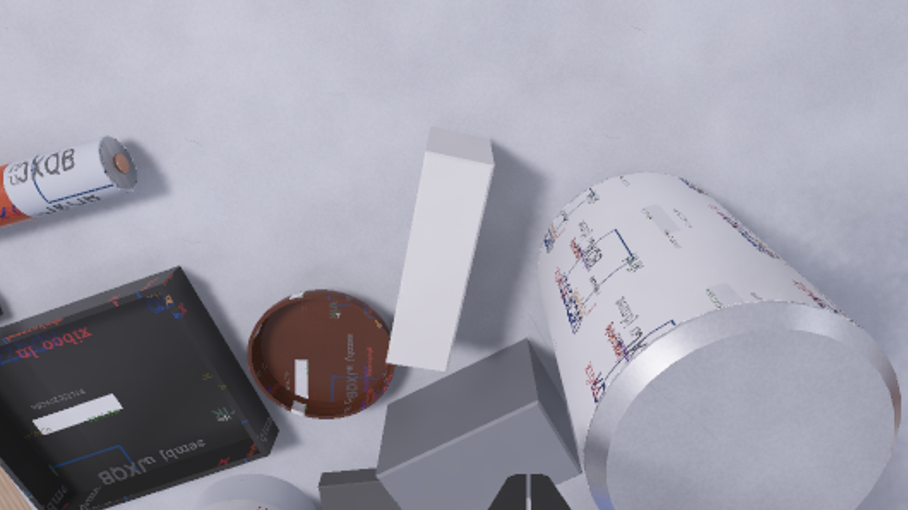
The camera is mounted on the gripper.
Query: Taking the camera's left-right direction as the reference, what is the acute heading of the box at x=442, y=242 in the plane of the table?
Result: 79°
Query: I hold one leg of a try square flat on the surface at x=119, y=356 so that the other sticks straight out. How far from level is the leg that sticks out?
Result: 90°
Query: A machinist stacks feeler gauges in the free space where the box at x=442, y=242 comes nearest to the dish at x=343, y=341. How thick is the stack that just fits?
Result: 0.004 m
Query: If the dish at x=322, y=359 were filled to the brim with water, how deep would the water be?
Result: 0.007 m
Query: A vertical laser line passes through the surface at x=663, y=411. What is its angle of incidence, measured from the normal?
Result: 0°
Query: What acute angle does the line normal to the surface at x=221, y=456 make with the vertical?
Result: 88°
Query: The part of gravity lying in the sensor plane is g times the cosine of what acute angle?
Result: 67°
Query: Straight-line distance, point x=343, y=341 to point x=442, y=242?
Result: 0.075 m
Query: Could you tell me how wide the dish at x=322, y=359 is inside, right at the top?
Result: 0.050 m
